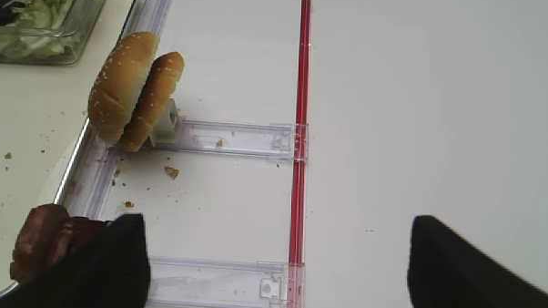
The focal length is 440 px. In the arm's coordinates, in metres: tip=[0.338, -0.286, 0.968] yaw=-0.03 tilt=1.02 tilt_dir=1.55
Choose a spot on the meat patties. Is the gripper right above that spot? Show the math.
Meat patties: pixel (45, 241)
Going straight down, the gripper lands: below the image
Gap right in the image ≈ -0.142 m
Gap up in the image ≈ 0.061 m
Image right, in the arm's axes = (cos(yaw), sin(yaw)) = (cos(-0.03), sin(-0.03)) = (1.000, -0.030)
Image up, in the arm's axes = (-sin(yaw), cos(yaw)) = (0.030, 1.000)
Move = gap right * image right + gap up * image up = -0.142 * (1.000, -0.030) + 0.061 * (0.030, 1.000) = (-0.140, 0.065) m
Target = tip + move = (0.338, -0.286) + (-0.140, 0.065) = (0.198, -0.221) m
Distance to move = sqrt((-0.140)^2 + 0.065^2) = 0.154 m
Lined up (within 0.02 m)? 0.154 >= 0.02, so no
